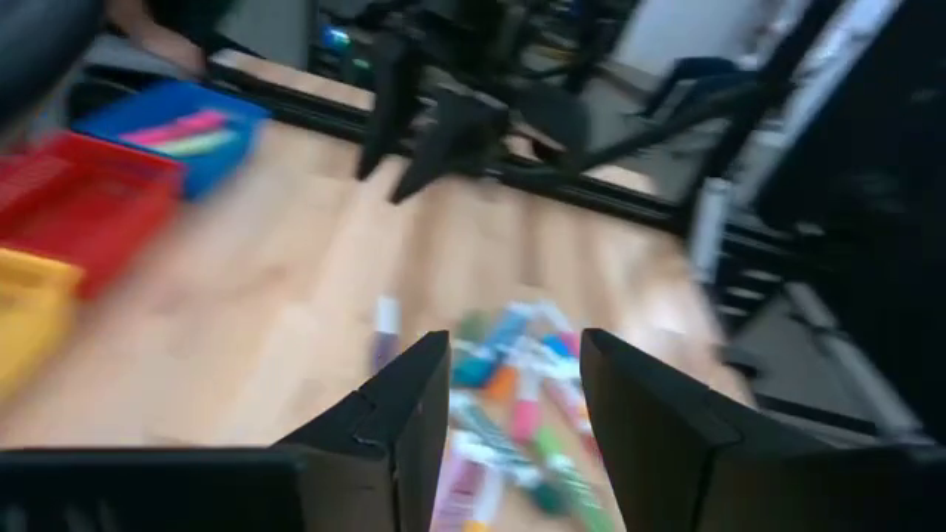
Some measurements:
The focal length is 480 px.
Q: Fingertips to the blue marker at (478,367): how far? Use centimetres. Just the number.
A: 33
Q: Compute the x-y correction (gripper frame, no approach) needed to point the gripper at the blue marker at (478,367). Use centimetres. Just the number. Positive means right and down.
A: [-1, 17]
